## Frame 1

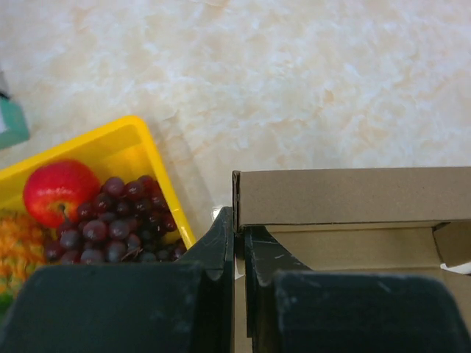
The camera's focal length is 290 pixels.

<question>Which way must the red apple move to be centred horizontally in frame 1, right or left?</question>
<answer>right</answer>
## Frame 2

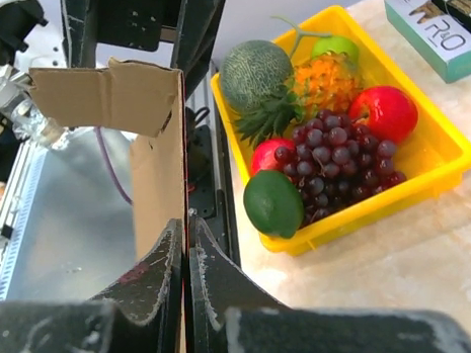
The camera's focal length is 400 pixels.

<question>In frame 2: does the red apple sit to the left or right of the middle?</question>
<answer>right</answer>
